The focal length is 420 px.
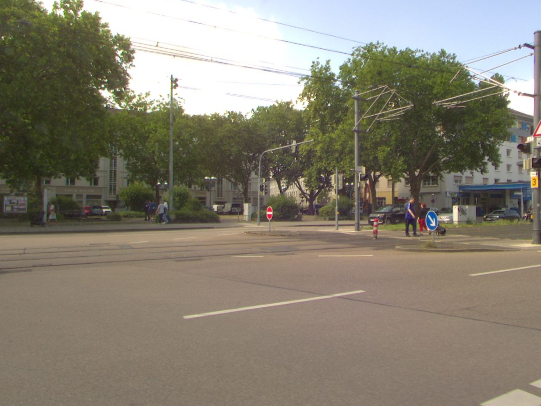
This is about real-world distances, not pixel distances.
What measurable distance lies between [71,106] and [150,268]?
2349 cm

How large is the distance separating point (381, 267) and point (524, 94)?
9782mm

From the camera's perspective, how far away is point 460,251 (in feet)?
40.0

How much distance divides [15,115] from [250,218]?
1921 centimetres

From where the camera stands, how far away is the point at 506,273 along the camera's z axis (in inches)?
354

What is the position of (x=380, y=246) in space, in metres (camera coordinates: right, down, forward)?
(3.80, 1.44, 14.29)

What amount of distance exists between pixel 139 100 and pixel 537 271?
62.5 meters

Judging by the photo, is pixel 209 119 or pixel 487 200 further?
pixel 487 200

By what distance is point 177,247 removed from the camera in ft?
45.7

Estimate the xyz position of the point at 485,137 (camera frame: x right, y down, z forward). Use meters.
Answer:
(23.74, -6.87, 44.33)

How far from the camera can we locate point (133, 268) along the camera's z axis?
30.7 ft

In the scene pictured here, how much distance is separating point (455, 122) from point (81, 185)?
2553 inches

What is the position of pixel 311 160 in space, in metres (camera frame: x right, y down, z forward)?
(6.81, -6.74, 68.55)

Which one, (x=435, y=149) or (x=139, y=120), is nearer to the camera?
(x=435, y=149)

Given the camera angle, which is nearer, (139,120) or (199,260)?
(199,260)

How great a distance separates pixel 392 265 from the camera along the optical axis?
32.5ft

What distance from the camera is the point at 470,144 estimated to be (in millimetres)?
45056

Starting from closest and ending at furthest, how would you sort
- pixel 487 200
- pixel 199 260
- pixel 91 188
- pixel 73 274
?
pixel 73 274 → pixel 199 260 → pixel 487 200 → pixel 91 188

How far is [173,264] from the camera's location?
32.7 ft

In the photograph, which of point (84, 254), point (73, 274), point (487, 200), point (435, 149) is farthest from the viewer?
point (487, 200)

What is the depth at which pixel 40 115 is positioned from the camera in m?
32.5

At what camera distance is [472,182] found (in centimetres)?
7086

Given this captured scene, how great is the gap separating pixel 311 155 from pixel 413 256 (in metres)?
58.8
